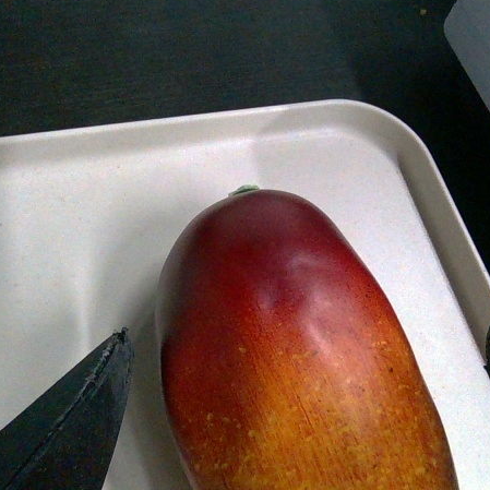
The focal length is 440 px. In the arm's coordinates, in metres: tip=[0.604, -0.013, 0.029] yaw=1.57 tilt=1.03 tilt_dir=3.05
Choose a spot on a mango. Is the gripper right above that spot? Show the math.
Mango: pixel (290, 337)
Where the gripper would land: (305, 336)
Error right in the image ≈ -0.006 m
Error up in the image ≈ -0.004 m
Image right, in the arm's axes = (cos(yaw), sin(yaw)) = (cos(1.57), sin(1.57)) = (0.001, 1.000)
Image up, in the arm's axes = (-sin(yaw), cos(yaw)) = (-1.000, 0.001)
Move = error right × image right + error up × image up = -0.006 × (0.001, 1.000) + (-0.004) × (-1.000, 0.001) = (0.004, -0.006) m
New position = tip + move = (0.604, -0.013) + (0.004, -0.006) = (0.608, -0.019) m
Length of the move = √(0.004² + (-0.006)²) = 0.007 m
Lined up (within 0.02 m)? 0.007 < 0.02, so yes
